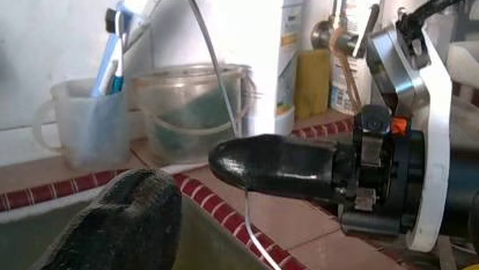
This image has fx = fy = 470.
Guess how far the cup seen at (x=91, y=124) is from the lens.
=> 43.7 cm
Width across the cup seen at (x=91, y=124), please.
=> 9.8 cm
